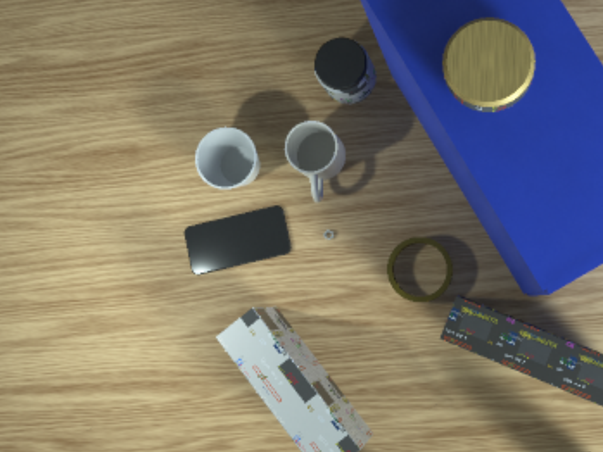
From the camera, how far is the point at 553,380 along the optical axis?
1.167 m

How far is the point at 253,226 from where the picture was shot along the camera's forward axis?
152.0 centimetres

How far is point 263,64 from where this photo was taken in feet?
5.062

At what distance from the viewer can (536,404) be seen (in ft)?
4.730

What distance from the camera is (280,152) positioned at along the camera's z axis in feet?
5.017

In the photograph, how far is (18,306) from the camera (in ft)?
5.192

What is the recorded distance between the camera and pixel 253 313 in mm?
1358

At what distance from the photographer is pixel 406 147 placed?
4.912 feet

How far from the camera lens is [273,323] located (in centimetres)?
140.8
